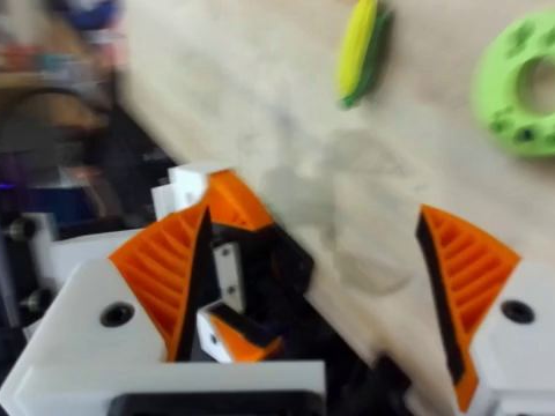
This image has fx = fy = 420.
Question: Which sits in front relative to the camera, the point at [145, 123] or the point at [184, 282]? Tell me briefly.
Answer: The point at [184, 282], I think.

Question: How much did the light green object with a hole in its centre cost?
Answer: The photo does not show how much the light green object cost.

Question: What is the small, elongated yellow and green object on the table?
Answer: A toy corn cob

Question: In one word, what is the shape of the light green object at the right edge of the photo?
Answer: Ring

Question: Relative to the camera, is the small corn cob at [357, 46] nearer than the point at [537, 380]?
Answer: nope

